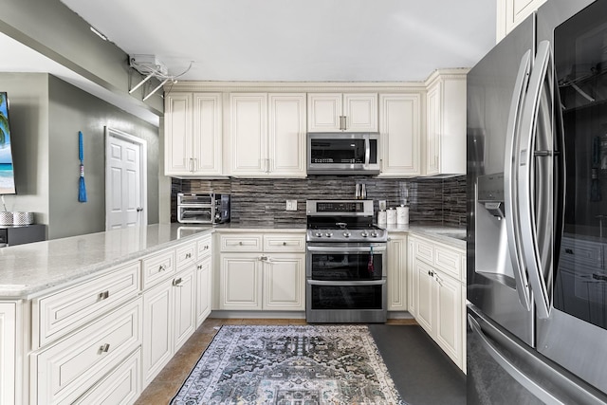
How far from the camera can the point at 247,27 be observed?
238cm

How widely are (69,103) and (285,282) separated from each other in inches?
107

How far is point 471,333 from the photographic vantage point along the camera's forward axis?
1288mm

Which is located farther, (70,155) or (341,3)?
(70,155)

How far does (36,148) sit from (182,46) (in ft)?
5.57

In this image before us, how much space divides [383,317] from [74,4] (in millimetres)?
3287

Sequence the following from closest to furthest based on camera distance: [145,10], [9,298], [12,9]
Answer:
[9,298]
[12,9]
[145,10]

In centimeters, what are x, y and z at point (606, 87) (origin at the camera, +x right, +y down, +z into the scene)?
(59, -22, 67)

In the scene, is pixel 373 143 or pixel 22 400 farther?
pixel 373 143

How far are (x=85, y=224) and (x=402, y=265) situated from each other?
3266 millimetres

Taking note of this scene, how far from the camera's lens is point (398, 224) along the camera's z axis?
11.7 feet

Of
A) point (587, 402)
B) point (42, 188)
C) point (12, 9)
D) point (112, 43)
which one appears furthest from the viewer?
point (42, 188)

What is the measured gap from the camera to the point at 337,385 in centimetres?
211

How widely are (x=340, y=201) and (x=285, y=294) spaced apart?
1133 mm

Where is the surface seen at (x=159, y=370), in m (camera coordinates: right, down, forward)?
(-0.84, 0.98, 2.00)

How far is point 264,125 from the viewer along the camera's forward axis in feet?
11.4

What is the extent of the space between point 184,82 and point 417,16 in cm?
229

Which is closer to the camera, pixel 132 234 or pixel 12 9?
pixel 12 9

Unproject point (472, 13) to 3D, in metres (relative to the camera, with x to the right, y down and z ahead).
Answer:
(1.09, -1.21, 2.21)

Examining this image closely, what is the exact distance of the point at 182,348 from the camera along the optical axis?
8.69ft

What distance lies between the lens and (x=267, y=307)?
3.26 meters

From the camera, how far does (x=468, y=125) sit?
129cm

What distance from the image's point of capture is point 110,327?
1474mm
